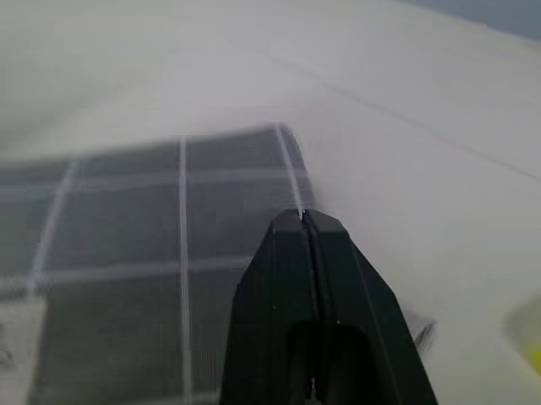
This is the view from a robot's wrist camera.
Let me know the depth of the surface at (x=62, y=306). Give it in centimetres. Estimated at 10.4cm.
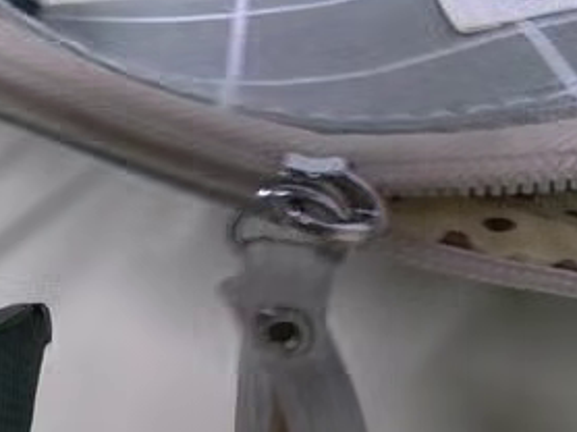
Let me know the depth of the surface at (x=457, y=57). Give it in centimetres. Estimated at 12.3cm.
